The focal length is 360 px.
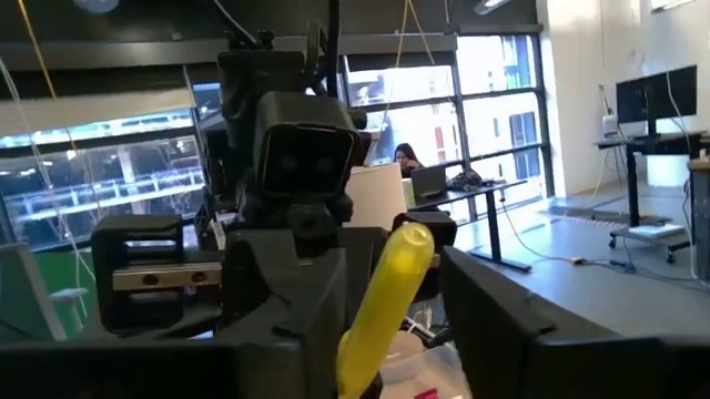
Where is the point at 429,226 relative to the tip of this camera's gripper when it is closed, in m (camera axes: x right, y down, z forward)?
(0.028, -0.004, 0.096)

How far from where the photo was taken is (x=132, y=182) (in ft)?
11.280

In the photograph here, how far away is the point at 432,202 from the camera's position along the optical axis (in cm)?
289.0

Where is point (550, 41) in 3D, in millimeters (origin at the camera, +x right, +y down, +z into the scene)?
(2298, -1942, 4342)

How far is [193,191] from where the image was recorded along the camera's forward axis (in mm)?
3584

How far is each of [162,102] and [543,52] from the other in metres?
4.449

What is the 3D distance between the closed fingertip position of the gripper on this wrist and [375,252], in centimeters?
7.2

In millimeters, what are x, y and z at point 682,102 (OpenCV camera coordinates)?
(2706, -830, 3003)

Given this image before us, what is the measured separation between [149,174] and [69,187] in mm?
669

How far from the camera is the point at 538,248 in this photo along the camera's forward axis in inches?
141.78

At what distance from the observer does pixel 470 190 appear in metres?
3.077

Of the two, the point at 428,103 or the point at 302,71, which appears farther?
the point at 428,103

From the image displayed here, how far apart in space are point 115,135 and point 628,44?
5.917 m

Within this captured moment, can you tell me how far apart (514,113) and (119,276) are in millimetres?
5056

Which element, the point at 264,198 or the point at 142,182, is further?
the point at 142,182

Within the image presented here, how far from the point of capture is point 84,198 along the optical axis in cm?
331.4

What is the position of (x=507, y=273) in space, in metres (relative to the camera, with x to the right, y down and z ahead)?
(1.294, 0.647, 3.190)

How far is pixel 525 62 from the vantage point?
15.093ft

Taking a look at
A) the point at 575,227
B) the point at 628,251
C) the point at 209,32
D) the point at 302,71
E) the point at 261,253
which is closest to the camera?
the point at 261,253

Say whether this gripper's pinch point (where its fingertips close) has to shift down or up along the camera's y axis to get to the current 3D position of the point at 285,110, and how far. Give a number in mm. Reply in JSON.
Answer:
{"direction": "up", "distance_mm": 63}

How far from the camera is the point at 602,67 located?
176.30 inches

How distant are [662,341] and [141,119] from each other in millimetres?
4068

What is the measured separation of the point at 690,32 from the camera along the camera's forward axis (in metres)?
3.713

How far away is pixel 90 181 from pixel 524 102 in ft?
16.258

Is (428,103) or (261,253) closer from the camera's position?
(261,253)

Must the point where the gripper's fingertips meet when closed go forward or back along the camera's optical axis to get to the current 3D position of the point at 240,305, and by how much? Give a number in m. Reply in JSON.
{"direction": "forward", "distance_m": 0.052}

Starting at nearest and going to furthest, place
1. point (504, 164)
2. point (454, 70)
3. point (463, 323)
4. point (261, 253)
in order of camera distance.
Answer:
point (463, 323)
point (261, 253)
point (454, 70)
point (504, 164)
